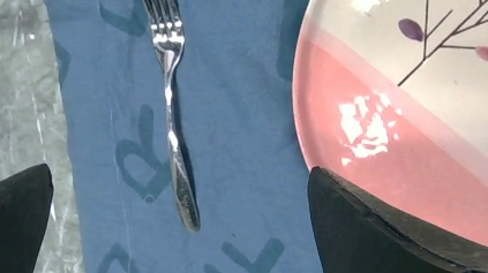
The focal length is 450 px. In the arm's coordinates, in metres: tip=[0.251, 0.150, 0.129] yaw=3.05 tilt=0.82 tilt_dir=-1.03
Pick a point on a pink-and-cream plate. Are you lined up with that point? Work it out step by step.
Pink-and-cream plate: at (423, 76)
Where the gripper would land if lowered straight down: (292, 118)
Offset right in the image: about 0.058 m
Offset up in the image: about 0.025 m
Image right, in the arm's axes = (cos(yaw), sin(yaw)) = (cos(3.05), sin(3.05)) = (-0.996, 0.091)
Image up, in the arm's axes = (-sin(yaw), cos(yaw)) = (-0.091, -0.996)
Move = offset right * image right + offset up * image up = 0.058 * (-0.996, 0.091) + 0.025 * (-0.091, -0.996) = (-0.060, -0.020) m
New position = tip + move = (0.251, 0.150) + (-0.060, -0.020) = (0.191, 0.130) m
Distance to move = sqrt((-0.060)^2 + (-0.020)^2) = 0.063 m
Lined up (within 0.02 m)? 0.063 >= 0.02, so no
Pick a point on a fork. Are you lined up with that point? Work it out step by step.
Fork: at (167, 33)
Where the gripper would land if lowered straight down: (292, 118)
Offset right in the image: about -0.082 m
Offset up in the image: about 0.041 m
Image right, in the arm's axes = (cos(yaw), sin(yaw)) = (cos(3.05), sin(3.05)) = (-0.996, 0.091)
Image up, in the arm's axes = (-sin(yaw), cos(yaw)) = (-0.091, -0.996)
Move = offset right * image right + offset up * image up = -0.082 * (-0.996, 0.091) + 0.041 * (-0.091, -0.996) = (0.078, -0.048) m
New position = tip + move = (0.251, 0.150) + (0.078, -0.048) = (0.329, 0.102) m
Distance to move = sqrt(0.078^2 + (-0.048)^2) = 0.092 m
Lined up (within 0.02 m)? 0.092 >= 0.02, so no
